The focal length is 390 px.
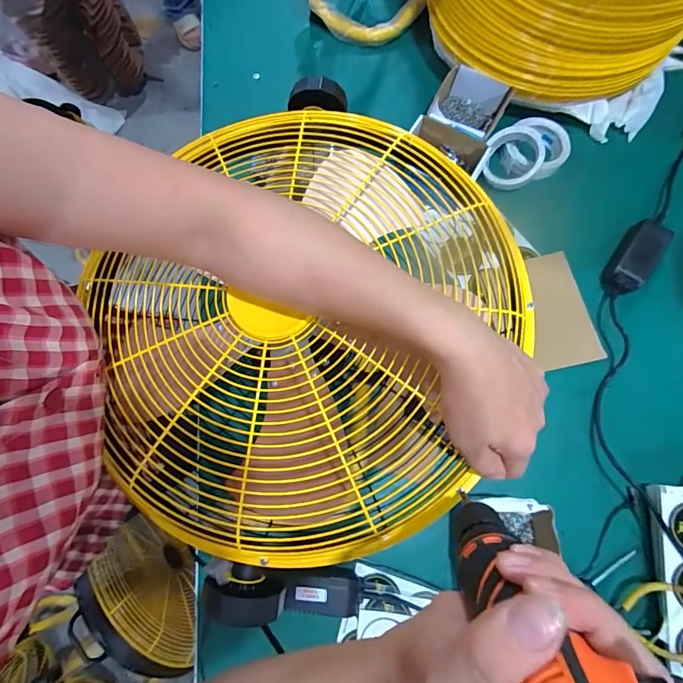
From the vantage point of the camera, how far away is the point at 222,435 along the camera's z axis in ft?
1.209

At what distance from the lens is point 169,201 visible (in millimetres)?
256

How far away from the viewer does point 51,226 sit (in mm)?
222

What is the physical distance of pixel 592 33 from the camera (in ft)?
1.963

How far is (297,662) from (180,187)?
32.6 centimetres

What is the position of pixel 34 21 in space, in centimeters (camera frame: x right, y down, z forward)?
(-113.8, -118.2, 130.9)

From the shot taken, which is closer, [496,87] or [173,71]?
[496,87]

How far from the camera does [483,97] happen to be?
0.722 meters

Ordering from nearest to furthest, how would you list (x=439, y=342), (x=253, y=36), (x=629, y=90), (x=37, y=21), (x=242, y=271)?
(x=439, y=342) → (x=242, y=271) → (x=629, y=90) → (x=253, y=36) → (x=37, y=21)

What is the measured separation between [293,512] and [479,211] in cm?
31.1

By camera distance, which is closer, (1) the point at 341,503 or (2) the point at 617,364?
(1) the point at 341,503

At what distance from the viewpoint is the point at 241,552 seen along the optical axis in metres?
0.328

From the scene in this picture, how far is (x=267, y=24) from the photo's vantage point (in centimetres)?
78.8

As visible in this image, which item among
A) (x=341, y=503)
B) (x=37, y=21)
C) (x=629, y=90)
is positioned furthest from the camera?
(x=37, y=21)

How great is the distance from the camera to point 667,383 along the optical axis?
2.117ft

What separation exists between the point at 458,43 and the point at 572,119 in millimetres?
247

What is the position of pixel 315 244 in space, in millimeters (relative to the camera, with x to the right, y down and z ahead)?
(-20, -69, 274)

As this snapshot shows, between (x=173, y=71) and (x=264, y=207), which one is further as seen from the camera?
(x=173, y=71)

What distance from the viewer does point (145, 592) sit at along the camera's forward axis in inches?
34.62

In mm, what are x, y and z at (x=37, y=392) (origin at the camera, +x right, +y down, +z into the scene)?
(-195, 32, 236)

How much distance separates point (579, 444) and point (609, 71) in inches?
23.31

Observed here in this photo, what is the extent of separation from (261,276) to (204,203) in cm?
6.6

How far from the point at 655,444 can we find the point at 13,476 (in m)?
0.777
